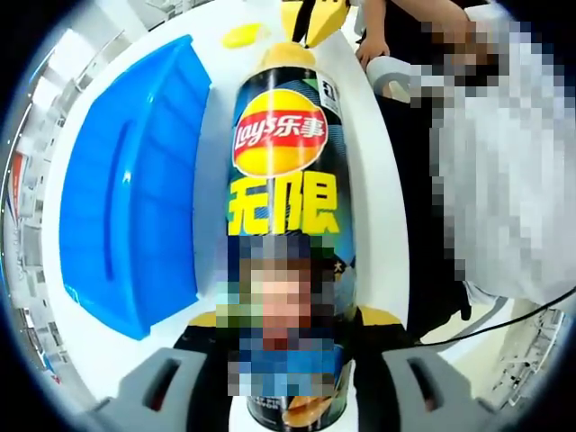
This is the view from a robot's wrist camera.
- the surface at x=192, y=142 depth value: 134 mm
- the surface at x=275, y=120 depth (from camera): 71 mm
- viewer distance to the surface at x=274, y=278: 64 mm
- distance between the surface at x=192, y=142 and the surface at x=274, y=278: 136 mm
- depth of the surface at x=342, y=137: 81 mm
